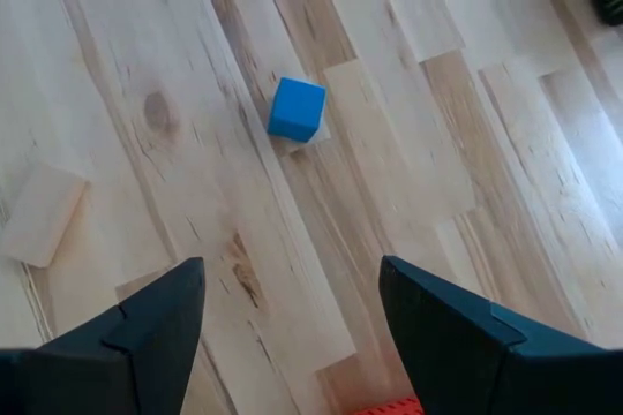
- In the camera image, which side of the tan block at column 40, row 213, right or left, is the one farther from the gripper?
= left
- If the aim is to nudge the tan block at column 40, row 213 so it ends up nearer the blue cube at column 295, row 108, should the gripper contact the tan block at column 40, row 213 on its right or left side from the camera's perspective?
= left
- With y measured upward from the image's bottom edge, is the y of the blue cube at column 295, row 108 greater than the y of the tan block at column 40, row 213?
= yes
